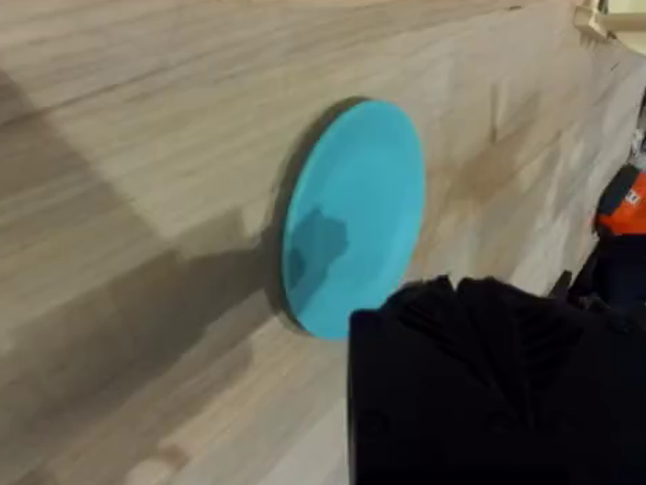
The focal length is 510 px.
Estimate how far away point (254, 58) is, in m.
0.174
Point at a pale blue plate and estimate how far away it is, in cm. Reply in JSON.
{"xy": [356, 206], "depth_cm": 24.4}
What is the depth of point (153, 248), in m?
0.161
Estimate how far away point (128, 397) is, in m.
0.168
